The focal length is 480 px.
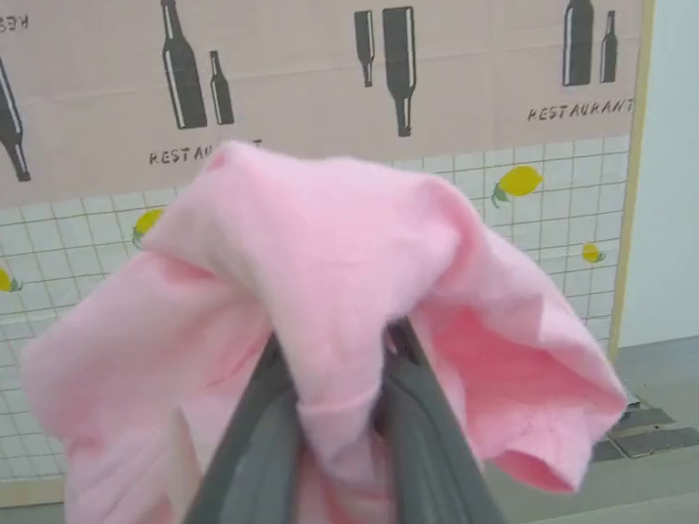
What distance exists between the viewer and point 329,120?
0.727 m

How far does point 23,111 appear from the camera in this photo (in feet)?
2.172

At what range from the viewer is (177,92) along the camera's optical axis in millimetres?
682

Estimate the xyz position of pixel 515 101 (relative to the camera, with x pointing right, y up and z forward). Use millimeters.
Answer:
(256, 249, 753)

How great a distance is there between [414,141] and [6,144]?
61.8 centimetres

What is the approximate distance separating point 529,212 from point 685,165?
44.2cm

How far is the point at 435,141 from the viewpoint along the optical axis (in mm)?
759

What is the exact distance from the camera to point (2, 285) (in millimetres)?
752

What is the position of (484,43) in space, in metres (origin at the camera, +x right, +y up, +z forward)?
(0.199, 0.326, 0.718)

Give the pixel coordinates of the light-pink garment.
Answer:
(325, 287)

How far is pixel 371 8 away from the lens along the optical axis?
67.9cm

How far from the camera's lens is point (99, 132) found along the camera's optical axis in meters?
0.686

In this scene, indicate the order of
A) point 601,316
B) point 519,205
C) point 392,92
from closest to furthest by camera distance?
point 392,92 → point 519,205 → point 601,316

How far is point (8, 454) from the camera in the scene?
879mm

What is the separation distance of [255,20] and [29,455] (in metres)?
0.901

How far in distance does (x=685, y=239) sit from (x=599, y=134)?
455 millimetres

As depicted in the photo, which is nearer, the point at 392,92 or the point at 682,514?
the point at 682,514

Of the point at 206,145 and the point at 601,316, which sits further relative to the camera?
the point at 601,316

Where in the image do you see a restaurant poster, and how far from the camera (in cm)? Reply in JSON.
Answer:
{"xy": [208, 53], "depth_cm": 66.9}
